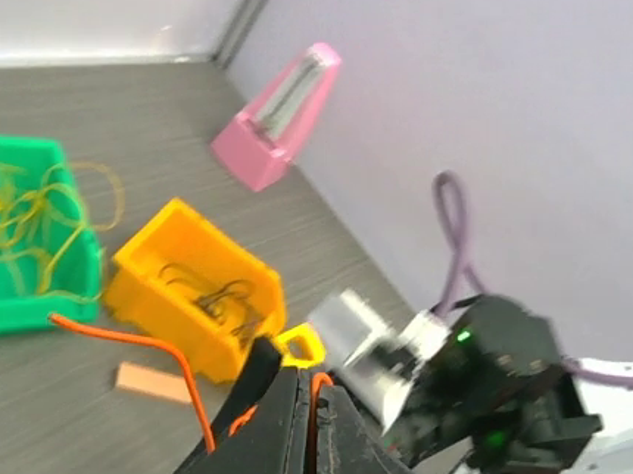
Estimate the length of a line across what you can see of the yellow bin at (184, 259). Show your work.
Actual span ~ 12.9 cm
Opposite edges: (162, 339), (235, 243)
Span in the image = sqrt((235 - 162)**2 + (339 - 243)**2) = 121 px
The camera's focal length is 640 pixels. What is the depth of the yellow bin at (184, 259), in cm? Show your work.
Depth = focal length * actual span / span in the image = 640 * 12.9 / 121 = 68.2 cm
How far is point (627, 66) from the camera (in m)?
0.730
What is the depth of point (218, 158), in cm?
87.9
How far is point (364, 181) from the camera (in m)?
0.980
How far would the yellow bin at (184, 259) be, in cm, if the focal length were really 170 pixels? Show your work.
Depth = focal length * actual span / span in the image = 170 * 12.9 / 121 = 18.1 cm
